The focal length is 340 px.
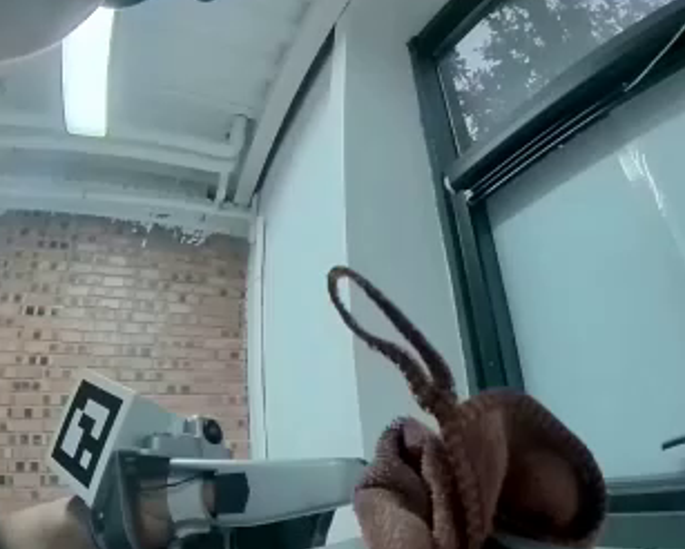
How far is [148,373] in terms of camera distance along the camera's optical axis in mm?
1688

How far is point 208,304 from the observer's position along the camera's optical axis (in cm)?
196.5

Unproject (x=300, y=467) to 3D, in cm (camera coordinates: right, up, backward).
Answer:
(-2.5, -9.3, -15.3)

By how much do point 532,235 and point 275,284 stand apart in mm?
1038

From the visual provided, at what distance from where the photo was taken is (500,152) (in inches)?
29.40

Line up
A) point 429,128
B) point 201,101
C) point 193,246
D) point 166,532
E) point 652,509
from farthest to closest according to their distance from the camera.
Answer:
point 193,246
point 201,101
point 429,128
point 652,509
point 166,532

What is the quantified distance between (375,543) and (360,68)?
4.161 feet

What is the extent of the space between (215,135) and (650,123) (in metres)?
2.11

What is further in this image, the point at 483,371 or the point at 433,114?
the point at 433,114

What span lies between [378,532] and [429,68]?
4.956 feet

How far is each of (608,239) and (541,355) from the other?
11.31 inches

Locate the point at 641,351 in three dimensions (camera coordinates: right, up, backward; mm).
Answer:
(515, -111, -426)

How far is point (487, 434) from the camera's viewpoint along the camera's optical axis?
7.9 centimetres

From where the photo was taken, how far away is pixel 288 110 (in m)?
1.81

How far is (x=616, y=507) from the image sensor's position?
32.9 centimetres

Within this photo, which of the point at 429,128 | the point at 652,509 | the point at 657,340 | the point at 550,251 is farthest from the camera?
the point at 429,128

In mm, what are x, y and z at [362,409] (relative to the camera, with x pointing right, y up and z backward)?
(28, -235, -564)

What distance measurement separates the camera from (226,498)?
14.0 cm

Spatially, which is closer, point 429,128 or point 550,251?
point 550,251

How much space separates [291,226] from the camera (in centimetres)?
137.4

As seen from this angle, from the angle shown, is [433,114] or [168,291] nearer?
[433,114]

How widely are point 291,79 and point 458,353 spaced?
1.50 metres

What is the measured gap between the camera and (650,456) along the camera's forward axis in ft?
1.16
